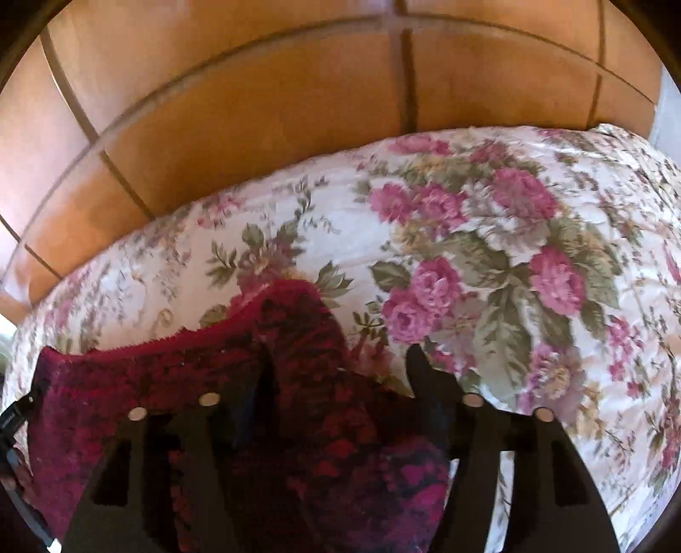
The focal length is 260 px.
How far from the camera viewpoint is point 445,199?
18.4 cm

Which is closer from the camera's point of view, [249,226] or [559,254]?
[559,254]

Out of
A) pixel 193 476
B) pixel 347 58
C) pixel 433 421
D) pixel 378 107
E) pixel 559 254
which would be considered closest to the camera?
pixel 193 476

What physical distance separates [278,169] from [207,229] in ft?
0.452

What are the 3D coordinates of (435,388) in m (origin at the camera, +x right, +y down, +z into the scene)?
(0.032, 0.035, 0.079)

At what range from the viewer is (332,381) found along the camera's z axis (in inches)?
4.62

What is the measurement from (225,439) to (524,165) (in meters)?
0.298

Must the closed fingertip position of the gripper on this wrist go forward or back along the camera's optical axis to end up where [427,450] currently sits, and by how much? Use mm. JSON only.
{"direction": "back", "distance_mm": 39}

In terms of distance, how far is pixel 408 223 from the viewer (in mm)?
179

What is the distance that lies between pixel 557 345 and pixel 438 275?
0.092m

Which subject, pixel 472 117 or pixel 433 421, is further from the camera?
pixel 472 117

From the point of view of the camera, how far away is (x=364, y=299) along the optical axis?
0.510 ft

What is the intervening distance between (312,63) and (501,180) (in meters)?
0.220

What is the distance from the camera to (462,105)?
25.2cm

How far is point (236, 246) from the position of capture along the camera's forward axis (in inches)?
7.66

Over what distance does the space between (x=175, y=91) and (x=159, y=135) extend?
6.2 centimetres

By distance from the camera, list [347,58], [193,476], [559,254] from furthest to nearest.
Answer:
[347,58] > [559,254] > [193,476]

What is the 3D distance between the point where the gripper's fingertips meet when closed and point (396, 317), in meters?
0.040

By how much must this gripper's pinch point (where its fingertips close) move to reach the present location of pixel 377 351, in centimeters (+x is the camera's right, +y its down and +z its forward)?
(1.9, 0.0, 0.9)

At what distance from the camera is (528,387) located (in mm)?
109

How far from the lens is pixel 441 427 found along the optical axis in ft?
0.215

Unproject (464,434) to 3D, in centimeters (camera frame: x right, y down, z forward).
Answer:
(3.7, 4.4, 6.2)

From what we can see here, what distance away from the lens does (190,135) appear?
0.237m

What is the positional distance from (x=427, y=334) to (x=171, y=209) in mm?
369

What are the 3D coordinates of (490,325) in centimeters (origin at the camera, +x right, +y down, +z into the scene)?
(8.7, 2.4, 13.3)

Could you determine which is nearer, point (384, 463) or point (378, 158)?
point (384, 463)

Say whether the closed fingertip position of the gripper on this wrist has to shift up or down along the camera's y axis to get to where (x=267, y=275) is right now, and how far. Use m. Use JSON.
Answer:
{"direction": "up", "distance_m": 0.042}
